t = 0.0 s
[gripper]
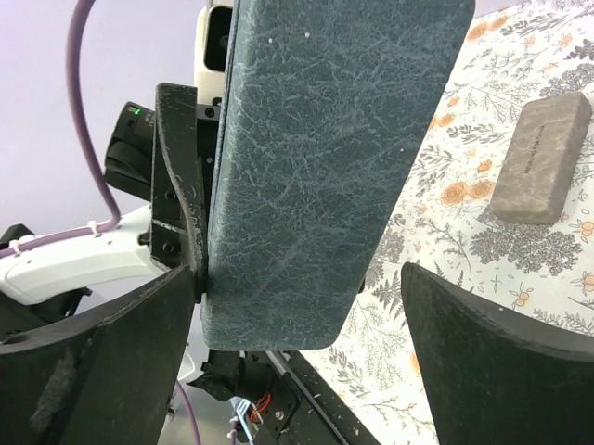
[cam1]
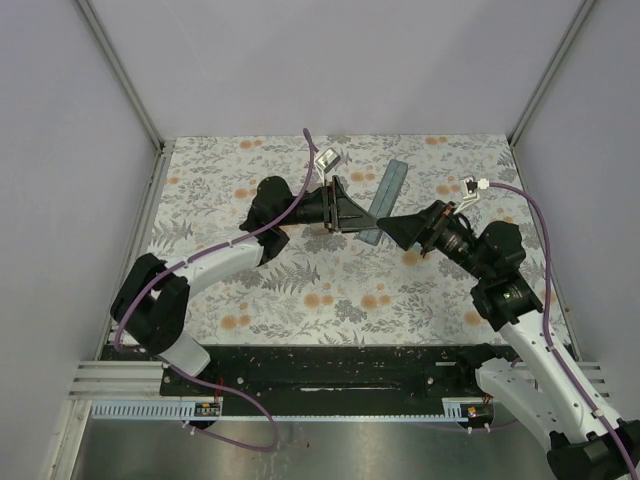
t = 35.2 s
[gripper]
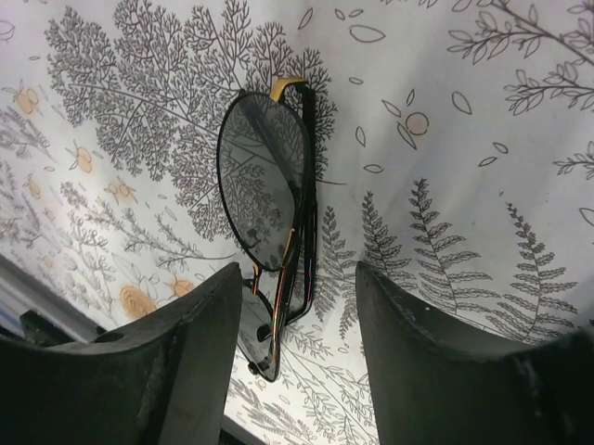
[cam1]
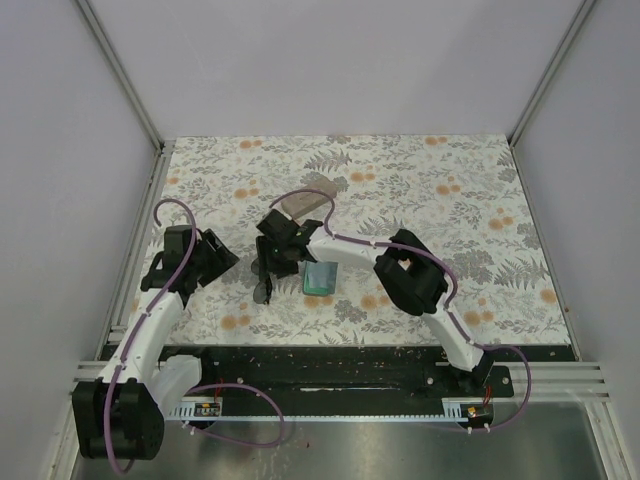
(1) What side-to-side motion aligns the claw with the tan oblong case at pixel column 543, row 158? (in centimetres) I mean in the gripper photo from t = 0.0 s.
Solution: right: 27.8 centimeters
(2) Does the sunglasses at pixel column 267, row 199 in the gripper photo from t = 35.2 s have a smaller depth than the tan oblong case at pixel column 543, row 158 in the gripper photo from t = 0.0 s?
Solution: yes
